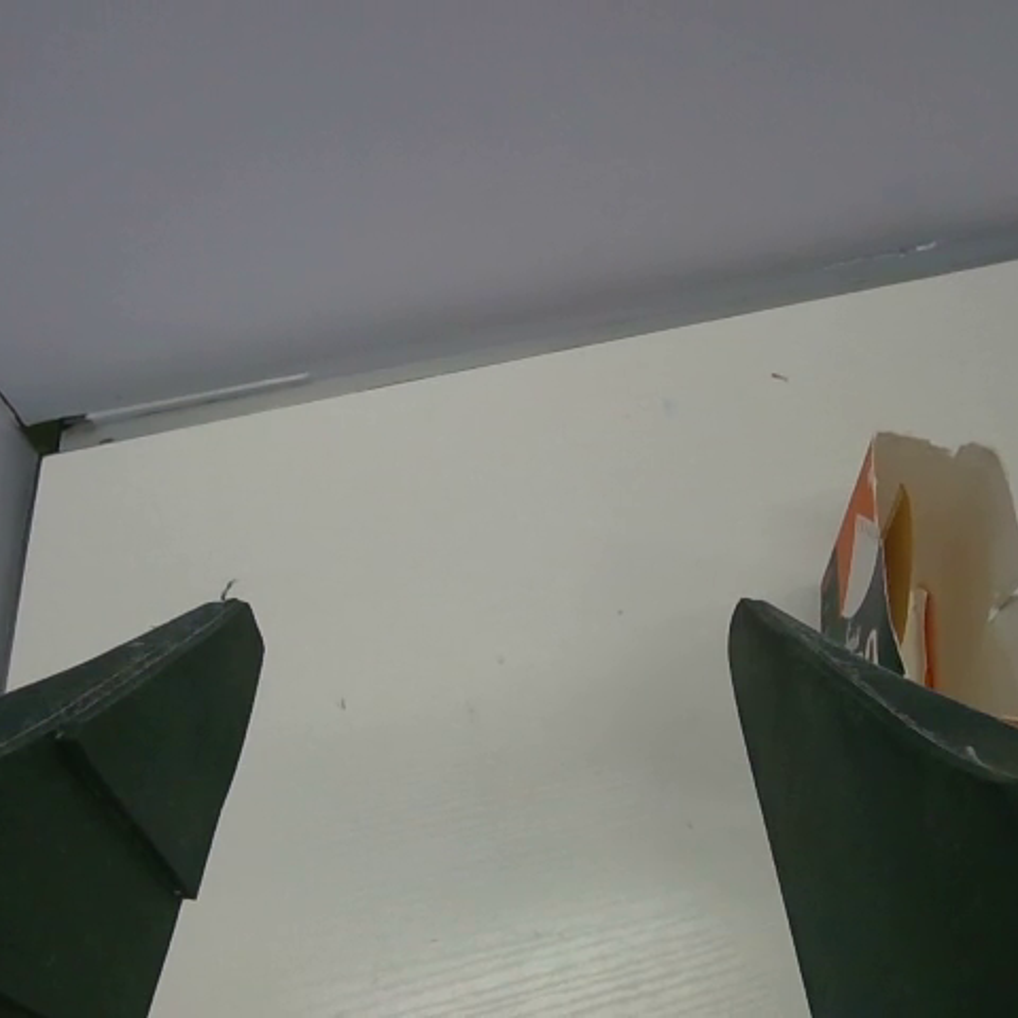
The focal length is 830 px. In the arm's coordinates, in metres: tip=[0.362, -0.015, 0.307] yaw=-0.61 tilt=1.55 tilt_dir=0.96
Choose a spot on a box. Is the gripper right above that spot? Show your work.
Box: at (929, 594)
Going straight down, the gripper lands at: (547, 943)
Offset right in the image ≈ 0.172 m
Offset up in the image ≈ 0.118 m
Image right, in the arm's axes = (cos(yaw), sin(yaw)) = (cos(-0.61), sin(-0.61)) = (0.820, -0.573)
Image up, in the arm's axes = (-sin(yaw), cos(yaw)) = (0.573, 0.820)
Move = offset right * image right + offset up * image up = 0.172 * (0.820, -0.573) + 0.118 * (0.573, 0.820) = (0.209, -0.002) m
Target = tip + move = (0.362, -0.015) + (0.209, -0.002) = (0.571, -0.017) m
Distance to move = sqrt(0.209^2 + (-0.002)^2) = 0.209 m
Lined up (within 0.02 m)? 0.209 >= 0.02, so no
